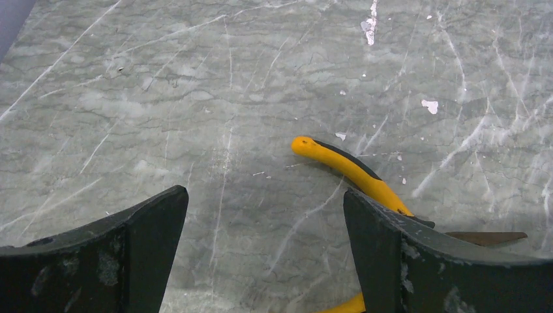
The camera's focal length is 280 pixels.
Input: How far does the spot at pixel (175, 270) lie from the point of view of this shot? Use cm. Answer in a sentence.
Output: In this image, the depth of the spot at pixel (175, 270) is roughly 16.5 centimeters.
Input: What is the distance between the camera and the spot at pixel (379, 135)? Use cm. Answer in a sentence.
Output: In camera coordinates, the spot at pixel (379, 135) has a depth of 19.3 centimeters.
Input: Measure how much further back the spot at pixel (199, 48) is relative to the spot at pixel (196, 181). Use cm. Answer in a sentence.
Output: The spot at pixel (199, 48) sits deeper in the scene than the spot at pixel (196, 181), by 3.5 centimeters.
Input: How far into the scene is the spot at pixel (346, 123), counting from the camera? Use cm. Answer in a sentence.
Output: From the viewpoint of this photo, the spot at pixel (346, 123) is 19.6 centimeters away.
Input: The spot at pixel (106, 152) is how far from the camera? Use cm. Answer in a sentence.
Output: The estimated depth of the spot at pixel (106, 152) from the camera is 19.0 centimeters.
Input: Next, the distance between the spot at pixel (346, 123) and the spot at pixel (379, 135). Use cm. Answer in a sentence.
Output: The straight-line distance between the spot at pixel (346, 123) and the spot at pixel (379, 135) is 2.4 centimeters.
